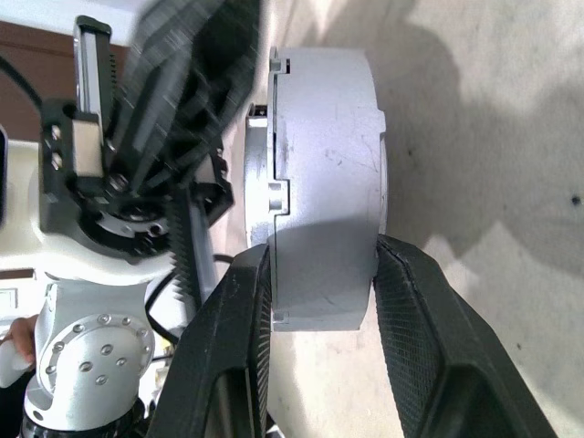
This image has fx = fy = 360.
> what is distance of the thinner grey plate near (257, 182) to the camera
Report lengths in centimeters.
9.2 centimeters
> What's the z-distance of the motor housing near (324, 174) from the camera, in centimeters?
8.8 centimeters
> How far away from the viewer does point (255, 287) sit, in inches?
2.8 inches
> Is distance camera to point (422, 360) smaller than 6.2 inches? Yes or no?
yes
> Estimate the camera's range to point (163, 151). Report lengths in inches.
3.7 inches
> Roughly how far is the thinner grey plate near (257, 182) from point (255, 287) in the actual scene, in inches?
1.2 inches
